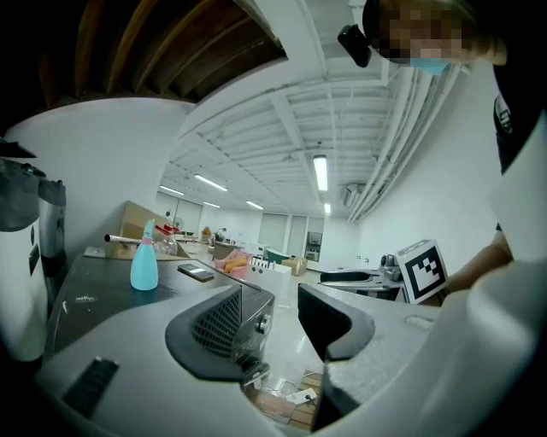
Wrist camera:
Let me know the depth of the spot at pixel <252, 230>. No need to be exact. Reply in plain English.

It's roughly 18 ft from the lens.

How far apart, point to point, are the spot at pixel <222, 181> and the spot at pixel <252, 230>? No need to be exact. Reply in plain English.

My estimate is 8 ft.

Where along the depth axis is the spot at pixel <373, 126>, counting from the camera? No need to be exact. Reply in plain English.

Roughly 4 ft from the viewpoint.

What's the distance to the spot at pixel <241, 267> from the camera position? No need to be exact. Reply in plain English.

Estimated at 9 ft.

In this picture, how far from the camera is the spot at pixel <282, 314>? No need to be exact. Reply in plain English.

Its depth is about 7 ft.

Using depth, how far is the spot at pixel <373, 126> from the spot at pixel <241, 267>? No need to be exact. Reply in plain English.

Around 11 ft.

